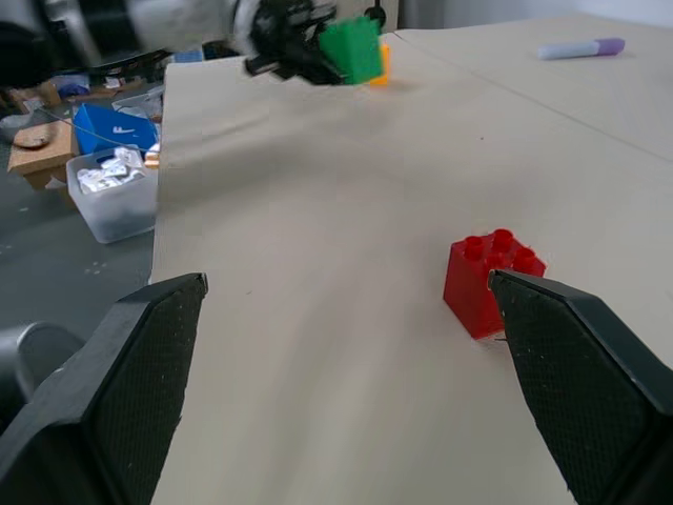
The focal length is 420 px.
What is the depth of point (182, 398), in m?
0.084
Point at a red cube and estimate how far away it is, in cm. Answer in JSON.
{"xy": [475, 257], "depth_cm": 19.2}
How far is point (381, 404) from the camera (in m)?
0.177
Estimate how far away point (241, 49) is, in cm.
36.3
